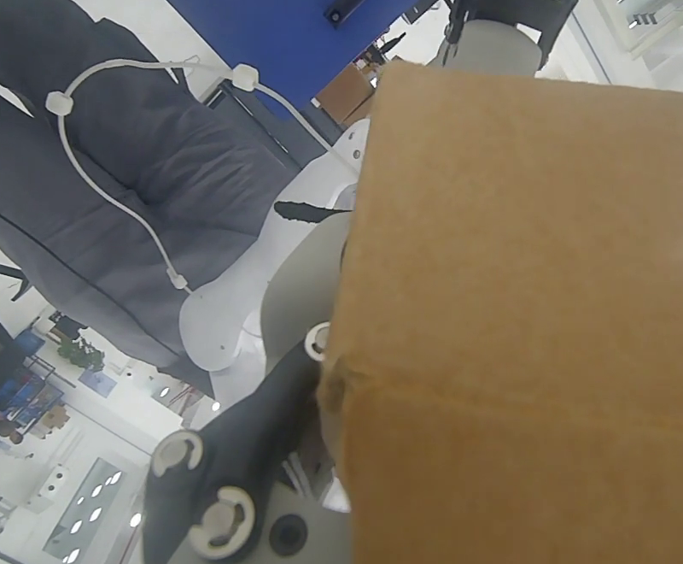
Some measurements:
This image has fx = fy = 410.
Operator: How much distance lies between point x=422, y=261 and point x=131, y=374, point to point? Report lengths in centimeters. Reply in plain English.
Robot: Going straight from point x=422, y=261 to point x=131, y=374 covers 647.3 cm.
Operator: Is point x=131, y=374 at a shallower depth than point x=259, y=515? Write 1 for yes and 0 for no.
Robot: 0
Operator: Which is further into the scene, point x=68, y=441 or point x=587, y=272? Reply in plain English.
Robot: Checking point x=68, y=441 against point x=587, y=272, the farther from the camera turns out to be point x=68, y=441.
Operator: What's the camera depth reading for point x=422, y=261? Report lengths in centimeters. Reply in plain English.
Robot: The z-distance from the camera to point x=422, y=261 is 6.4 cm.
